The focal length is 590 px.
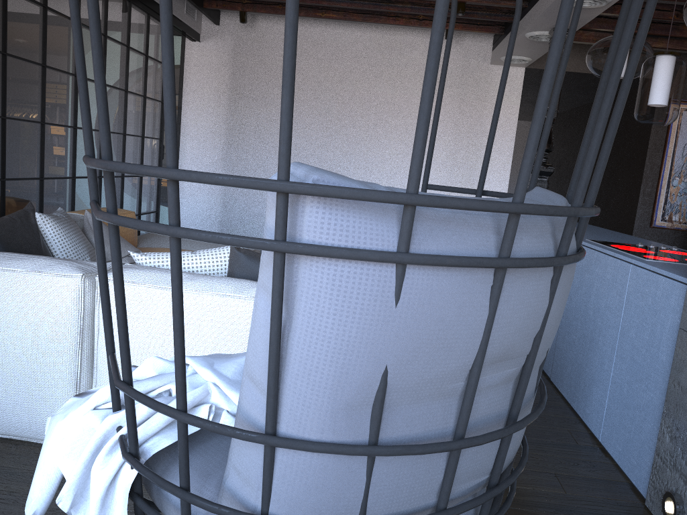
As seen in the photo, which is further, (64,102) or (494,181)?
(494,181)

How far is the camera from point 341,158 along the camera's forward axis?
23.2ft

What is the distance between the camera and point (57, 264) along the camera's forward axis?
214 centimetres

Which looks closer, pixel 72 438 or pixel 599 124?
pixel 599 124

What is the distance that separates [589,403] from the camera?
111 inches

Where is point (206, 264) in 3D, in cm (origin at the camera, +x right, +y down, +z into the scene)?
(-55, 1, 238)

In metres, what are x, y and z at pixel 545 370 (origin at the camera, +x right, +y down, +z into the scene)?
(1.21, 0.65, 3.56)

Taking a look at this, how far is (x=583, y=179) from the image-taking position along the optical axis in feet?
2.22

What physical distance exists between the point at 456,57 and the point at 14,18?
467cm

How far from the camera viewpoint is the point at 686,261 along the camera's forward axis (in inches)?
102

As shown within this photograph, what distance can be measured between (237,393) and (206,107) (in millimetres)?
6715

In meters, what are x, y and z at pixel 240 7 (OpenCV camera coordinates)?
(-1.08, -2.67, 6.25)

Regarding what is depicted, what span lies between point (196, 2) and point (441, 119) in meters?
2.95

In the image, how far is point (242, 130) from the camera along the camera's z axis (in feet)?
23.3

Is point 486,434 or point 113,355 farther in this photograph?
point 113,355

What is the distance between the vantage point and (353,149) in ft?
23.1

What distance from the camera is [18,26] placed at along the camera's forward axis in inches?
144

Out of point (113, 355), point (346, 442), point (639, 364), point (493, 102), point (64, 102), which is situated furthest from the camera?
point (493, 102)

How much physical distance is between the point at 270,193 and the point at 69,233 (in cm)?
280

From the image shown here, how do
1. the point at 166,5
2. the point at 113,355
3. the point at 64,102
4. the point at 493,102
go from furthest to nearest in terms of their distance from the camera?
the point at 493,102 > the point at 64,102 > the point at 113,355 > the point at 166,5

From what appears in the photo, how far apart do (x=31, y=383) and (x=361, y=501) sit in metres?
1.83

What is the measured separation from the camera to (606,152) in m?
0.78

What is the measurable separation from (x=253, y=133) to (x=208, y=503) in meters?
6.74
